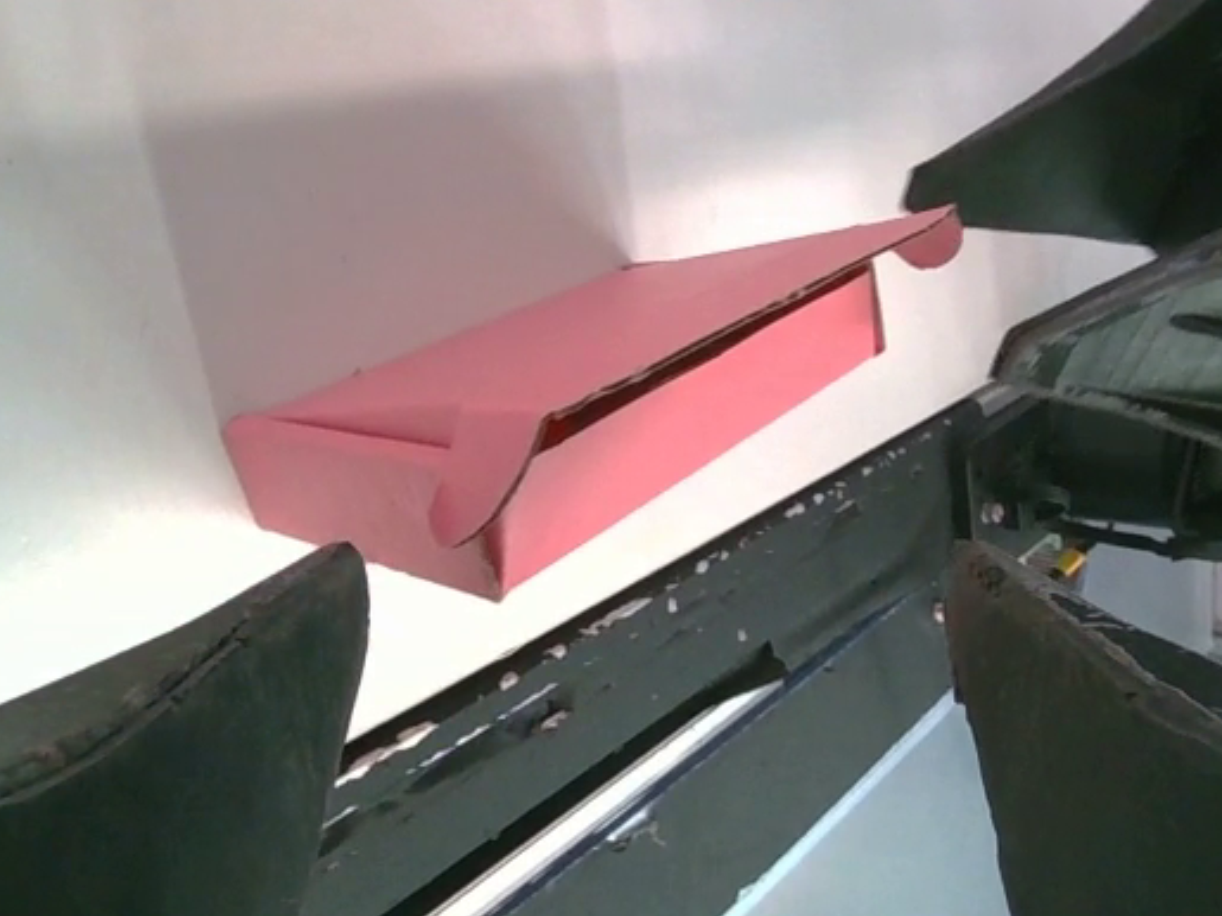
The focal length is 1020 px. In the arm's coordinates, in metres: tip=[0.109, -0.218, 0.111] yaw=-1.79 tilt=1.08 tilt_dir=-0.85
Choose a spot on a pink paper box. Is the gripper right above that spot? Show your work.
Pink paper box: pixel (468, 456)
Spot straight below the gripper: (536, 543)
Gap right in the picture ~ -0.015 m
Gap up in the picture ~ 0.015 m
Picture right, in the arm's axes = (cos(yaw), sin(yaw)) = (cos(-1.79), sin(-1.79)) = (-0.217, -0.976)
Picture up, in the arm's axes = (-sin(yaw), cos(yaw)) = (0.976, -0.217)
Move = gap right * picture right + gap up * picture up = -0.015 * (-0.217, -0.976) + 0.015 * (0.976, -0.217) = (0.018, 0.011) m
New position = tip + move = (0.109, -0.218) + (0.018, 0.011) = (0.127, -0.207) m
Length of the move = sqrt(0.018**2 + 0.011**2) = 0.021 m
Lined up (within 0.02 m)? 0.021 >= 0.02, so no
